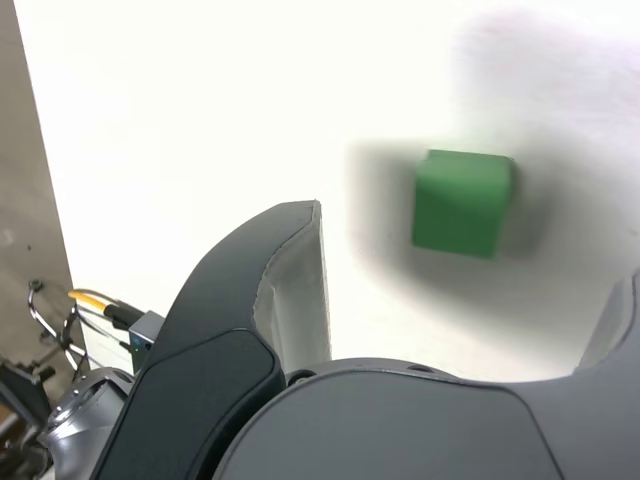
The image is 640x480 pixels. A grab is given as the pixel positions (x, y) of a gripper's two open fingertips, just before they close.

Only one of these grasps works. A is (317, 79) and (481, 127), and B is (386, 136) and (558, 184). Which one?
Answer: B

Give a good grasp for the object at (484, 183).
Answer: [[402, 186], [524, 200]]

